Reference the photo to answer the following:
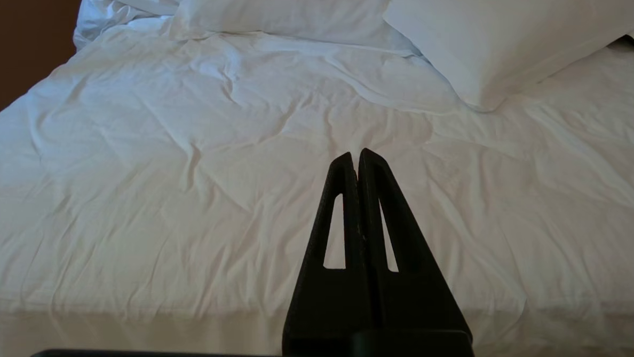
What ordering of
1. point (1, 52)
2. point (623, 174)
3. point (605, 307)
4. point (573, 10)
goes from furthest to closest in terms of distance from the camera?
point (1, 52)
point (573, 10)
point (623, 174)
point (605, 307)

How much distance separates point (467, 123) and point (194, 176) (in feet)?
1.76

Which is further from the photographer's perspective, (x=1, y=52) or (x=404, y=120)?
(x=1, y=52)

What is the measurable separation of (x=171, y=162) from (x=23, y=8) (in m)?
1.85

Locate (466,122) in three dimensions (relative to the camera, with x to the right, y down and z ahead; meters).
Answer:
(0.308, -0.116, 0.693)

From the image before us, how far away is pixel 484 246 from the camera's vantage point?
1.575 feet

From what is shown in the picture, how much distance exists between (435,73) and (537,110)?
0.25 m

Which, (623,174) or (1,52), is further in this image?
(1,52)

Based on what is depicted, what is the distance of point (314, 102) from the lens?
30.41 inches

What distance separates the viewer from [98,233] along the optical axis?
526 mm

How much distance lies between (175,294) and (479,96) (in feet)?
2.14

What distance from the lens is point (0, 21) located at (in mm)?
1648

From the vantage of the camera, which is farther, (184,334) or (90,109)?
(90,109)

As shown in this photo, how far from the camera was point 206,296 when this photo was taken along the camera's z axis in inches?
18.38

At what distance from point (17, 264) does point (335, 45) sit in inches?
33.26

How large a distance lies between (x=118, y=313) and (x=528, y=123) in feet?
2.57

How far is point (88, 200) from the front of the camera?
1.885ft

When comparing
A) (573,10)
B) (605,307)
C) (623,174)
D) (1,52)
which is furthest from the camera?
(1,52)

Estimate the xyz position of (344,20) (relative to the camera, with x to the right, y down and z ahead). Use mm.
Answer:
(79, -446, 960)

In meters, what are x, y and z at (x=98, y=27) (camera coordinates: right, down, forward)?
(-0.758, -0.526, 1.204)

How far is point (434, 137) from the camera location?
0.66 m

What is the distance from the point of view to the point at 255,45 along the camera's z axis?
100.4 centimetres

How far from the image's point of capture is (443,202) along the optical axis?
53.6cm
